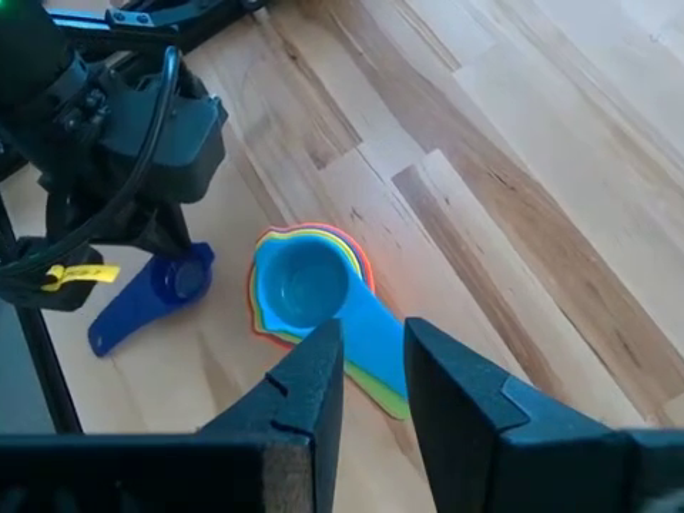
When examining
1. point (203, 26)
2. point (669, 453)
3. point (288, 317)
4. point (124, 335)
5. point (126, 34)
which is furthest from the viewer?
point (203, 26)

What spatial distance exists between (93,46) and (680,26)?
0.46 meters

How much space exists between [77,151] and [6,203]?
0.932 feet

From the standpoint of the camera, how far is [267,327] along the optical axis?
0.929 ft

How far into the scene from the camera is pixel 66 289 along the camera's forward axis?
0.763ft

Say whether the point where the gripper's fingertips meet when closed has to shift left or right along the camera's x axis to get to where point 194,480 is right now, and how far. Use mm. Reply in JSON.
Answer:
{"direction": "left", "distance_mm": 19}

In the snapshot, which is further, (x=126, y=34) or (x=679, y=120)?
(x=126, y=34)

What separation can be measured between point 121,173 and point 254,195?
15.2cm

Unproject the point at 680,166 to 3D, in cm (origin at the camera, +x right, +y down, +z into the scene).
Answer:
(23.6, -6.3, 32.4)

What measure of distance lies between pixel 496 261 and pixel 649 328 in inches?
4.12

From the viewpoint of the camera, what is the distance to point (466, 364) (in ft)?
0.26

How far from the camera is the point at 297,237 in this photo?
294 mm

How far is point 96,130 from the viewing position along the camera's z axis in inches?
9.02

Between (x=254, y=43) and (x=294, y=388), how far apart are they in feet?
1.38

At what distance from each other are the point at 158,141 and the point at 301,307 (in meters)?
0.13

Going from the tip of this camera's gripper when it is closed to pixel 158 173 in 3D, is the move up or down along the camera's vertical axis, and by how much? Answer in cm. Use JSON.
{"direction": "up", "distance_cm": 6.2}

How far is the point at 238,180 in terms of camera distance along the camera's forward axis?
1.284ft

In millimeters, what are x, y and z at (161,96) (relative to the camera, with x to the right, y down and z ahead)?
(-92, -82, 234)

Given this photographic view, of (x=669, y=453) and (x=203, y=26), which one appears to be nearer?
(x=669, y=453)

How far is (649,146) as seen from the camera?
0.33m

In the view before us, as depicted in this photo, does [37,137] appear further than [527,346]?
No

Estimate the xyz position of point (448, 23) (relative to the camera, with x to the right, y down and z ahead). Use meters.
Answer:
(0.089, -0.196, 0.388)

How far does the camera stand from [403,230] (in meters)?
0.35

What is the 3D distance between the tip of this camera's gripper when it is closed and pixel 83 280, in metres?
0.20

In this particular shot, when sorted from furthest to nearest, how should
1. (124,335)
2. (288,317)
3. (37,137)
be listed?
(124,335), (288,317), (37,137)

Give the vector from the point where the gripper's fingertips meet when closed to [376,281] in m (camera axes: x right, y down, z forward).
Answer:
(0.018, 0.000, 0.238)

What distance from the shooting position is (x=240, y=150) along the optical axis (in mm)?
398
